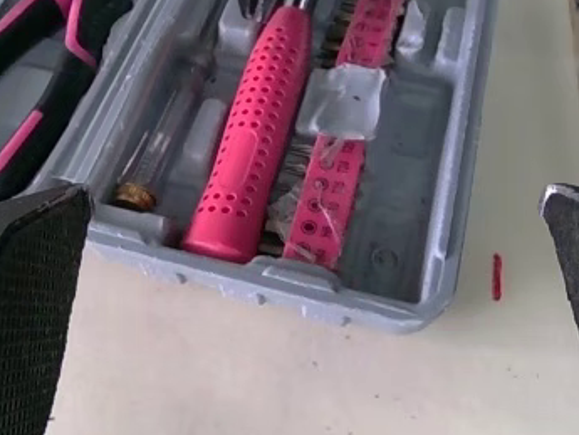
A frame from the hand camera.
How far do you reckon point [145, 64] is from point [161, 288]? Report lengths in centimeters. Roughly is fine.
approx. 8 cm
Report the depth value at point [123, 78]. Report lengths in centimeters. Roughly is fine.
approx. 23 cm
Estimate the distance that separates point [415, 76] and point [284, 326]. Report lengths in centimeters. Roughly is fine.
approx. 10 cm
